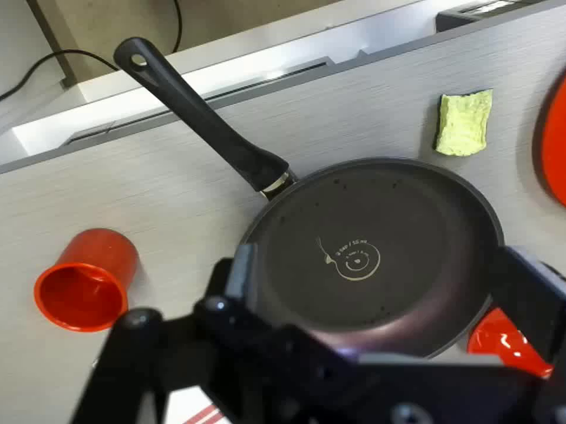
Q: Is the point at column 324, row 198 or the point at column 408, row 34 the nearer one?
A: the point at column 324, row 198
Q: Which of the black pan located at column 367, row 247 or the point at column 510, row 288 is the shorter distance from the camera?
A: the point at column 510, row 288
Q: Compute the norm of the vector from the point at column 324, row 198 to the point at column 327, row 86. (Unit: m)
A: 0.125 m
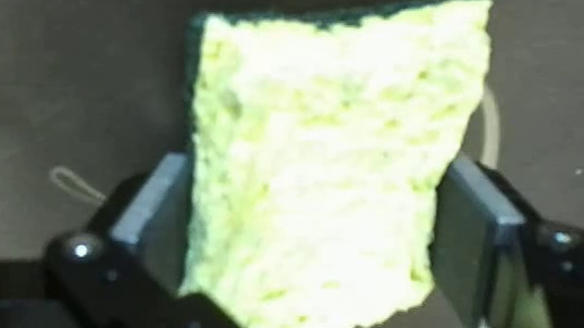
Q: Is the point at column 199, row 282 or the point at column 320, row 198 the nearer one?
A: the point at column 199, row 282
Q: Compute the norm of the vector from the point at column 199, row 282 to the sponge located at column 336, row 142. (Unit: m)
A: 0.046 m
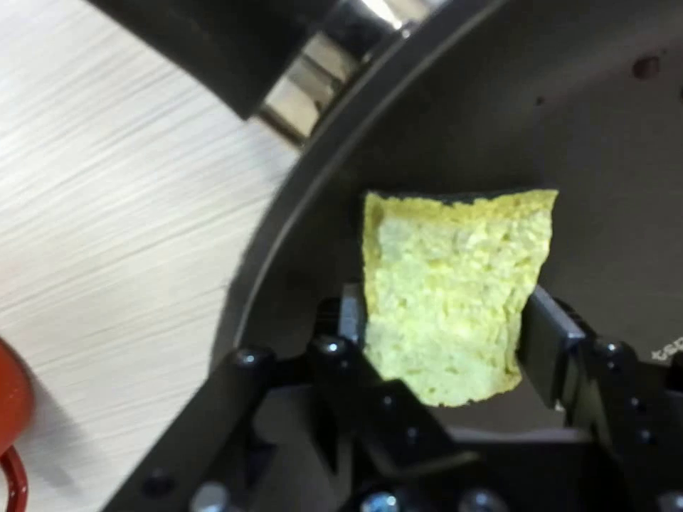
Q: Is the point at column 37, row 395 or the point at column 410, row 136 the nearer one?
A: the point at column 410, row 136
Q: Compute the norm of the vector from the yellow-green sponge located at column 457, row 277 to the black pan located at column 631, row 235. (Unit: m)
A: 0.058 m
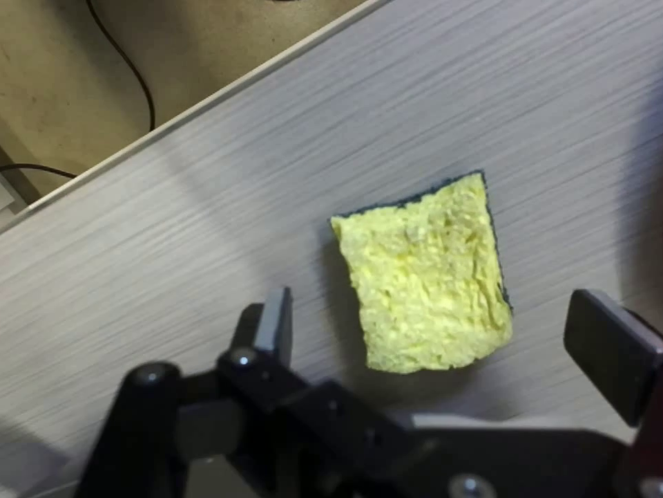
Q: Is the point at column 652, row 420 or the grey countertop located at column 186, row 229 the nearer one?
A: the point at column 652, row 420
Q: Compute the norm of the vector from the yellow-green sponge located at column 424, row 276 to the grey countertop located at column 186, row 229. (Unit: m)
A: 0.086 m
